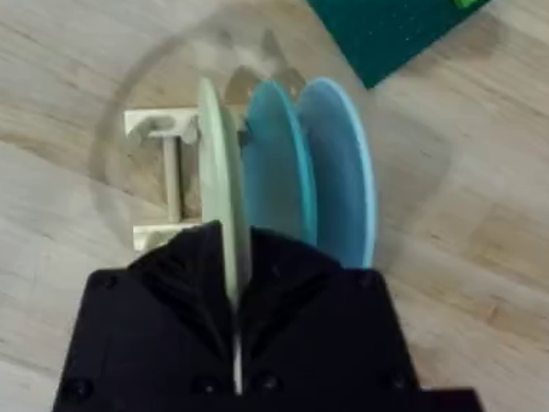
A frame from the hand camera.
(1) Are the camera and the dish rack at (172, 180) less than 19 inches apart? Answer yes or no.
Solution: Yes.
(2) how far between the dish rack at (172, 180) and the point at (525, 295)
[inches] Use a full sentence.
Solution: A straight line from the dish rack at (172, 180) to the point at (525, 295) would be 9.6 inches long.
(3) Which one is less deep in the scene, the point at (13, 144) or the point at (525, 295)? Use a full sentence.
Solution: Of the point at (13, 144) and the point at (525, 295), the one in front from the camera's view is the point at (13, 144).
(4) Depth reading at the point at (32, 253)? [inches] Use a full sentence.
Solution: The distance between the lens and the point at (32, 253) is 12.4 inches.
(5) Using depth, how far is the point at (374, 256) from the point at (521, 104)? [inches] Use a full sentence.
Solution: Going straight from the point at (374, 256) to the point at (521, 104) covers 5.0 inches.
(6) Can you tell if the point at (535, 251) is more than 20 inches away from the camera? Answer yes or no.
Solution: No.
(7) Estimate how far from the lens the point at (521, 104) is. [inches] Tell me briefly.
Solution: The camera depth at the point at (521, 104) is 12.9 inches.
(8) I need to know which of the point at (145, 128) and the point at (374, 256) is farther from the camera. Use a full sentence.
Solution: Between the point at (374, 256) and the point at (145, 128), the one that lies farther from the camera is the point at (374, 256).
